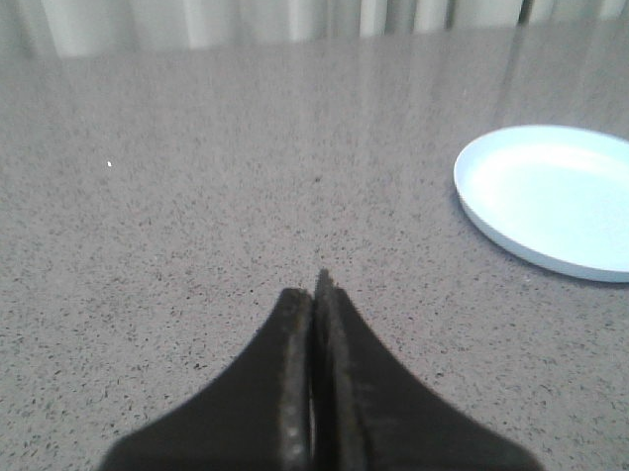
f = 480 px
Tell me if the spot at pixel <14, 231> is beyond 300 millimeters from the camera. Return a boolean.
true
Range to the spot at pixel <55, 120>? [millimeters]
510 millimeters
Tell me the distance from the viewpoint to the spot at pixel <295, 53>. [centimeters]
64.8 centimeters
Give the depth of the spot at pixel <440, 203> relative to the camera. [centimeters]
39.1 centimeters
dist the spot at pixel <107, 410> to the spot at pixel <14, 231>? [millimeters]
189 millimeters
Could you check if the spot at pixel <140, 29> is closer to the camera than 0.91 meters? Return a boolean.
true
